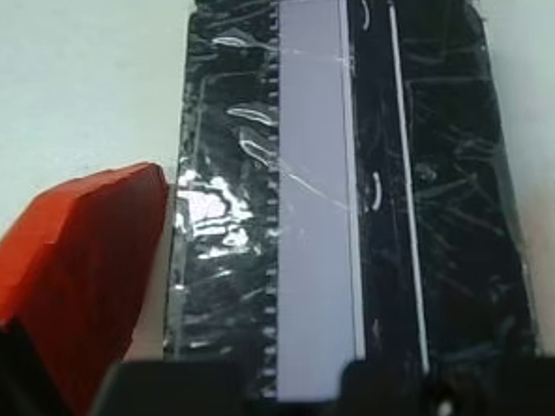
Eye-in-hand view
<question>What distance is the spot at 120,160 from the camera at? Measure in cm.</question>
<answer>approx. 12.9 cm</answer>
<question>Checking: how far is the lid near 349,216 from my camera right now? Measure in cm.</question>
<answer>approx. 9.6 cm</answer>
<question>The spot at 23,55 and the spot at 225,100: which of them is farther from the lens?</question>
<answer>the spot at 23,55</answer>
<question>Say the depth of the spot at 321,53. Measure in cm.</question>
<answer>approx. 11.1 cm</answer>
